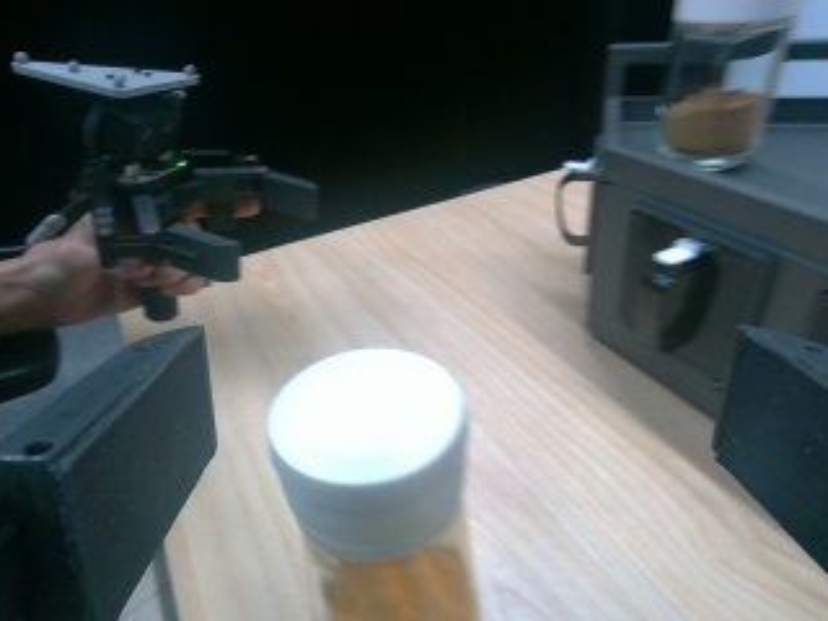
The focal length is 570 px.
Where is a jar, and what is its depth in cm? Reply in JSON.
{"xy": [728, 40], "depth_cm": 30.3}
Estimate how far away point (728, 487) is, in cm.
30.3
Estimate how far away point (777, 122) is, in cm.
41.7
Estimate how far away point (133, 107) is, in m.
0.33
